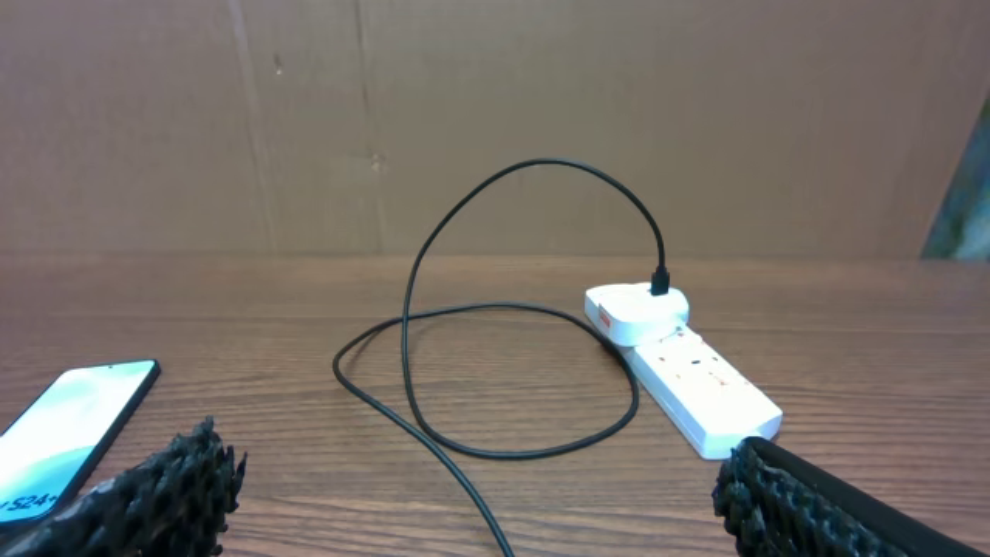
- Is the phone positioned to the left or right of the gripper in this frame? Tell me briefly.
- Left!
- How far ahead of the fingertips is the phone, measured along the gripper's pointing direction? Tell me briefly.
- Something like 19.1 cm.
